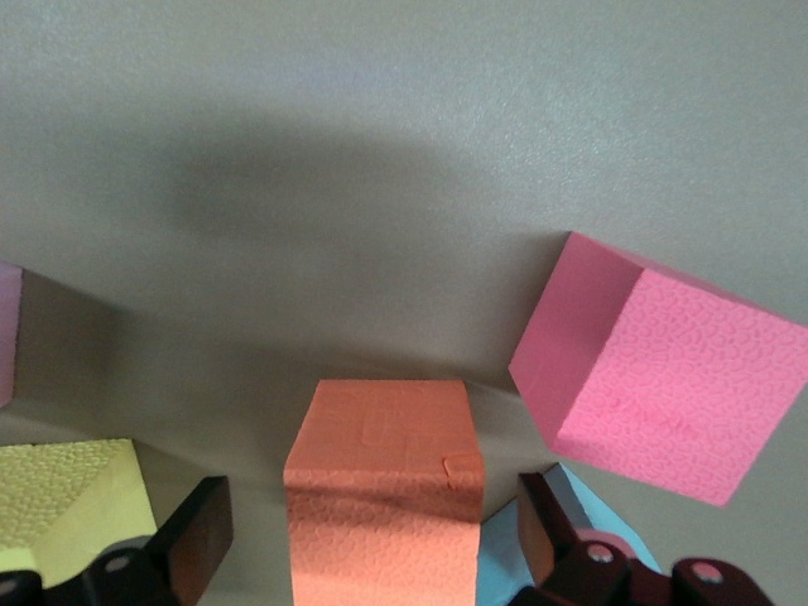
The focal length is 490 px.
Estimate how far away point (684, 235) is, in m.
0.180
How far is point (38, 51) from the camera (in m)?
0.161
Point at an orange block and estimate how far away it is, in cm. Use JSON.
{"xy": [383, 493], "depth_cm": 13.0}
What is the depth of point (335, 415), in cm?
16.2
